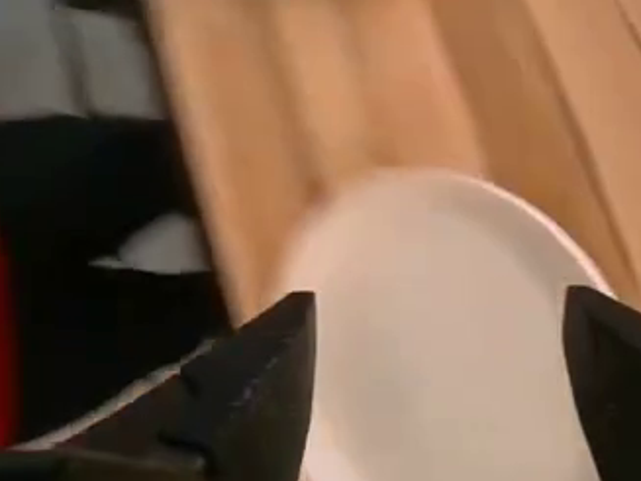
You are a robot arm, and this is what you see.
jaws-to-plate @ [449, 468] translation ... Right by 2 cm, then down by 16 cm, then forward by 14 cm.
